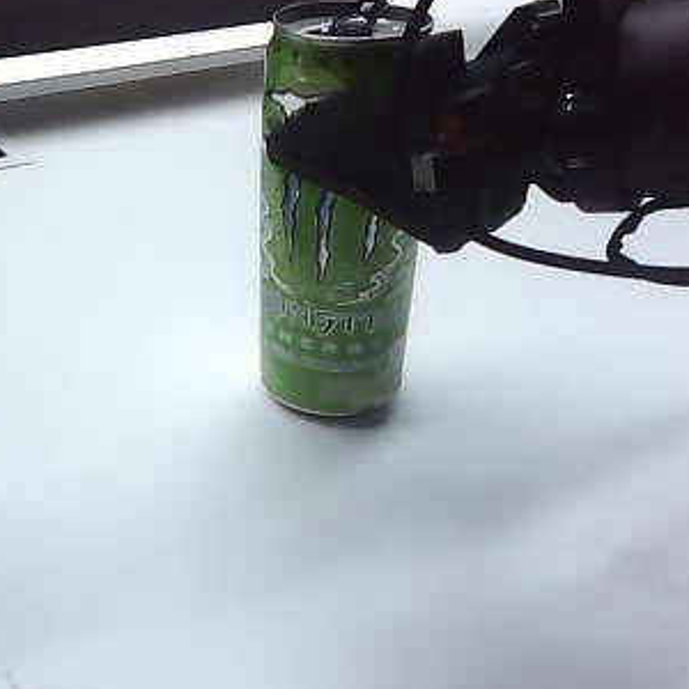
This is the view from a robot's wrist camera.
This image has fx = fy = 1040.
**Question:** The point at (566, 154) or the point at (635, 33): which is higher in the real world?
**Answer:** the point at (635, 33)

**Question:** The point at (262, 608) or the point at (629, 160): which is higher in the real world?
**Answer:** the point at (629, 160)

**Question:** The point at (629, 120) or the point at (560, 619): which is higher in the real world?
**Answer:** the point at (629, 120)

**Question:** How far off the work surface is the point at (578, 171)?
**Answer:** 0.121 metres

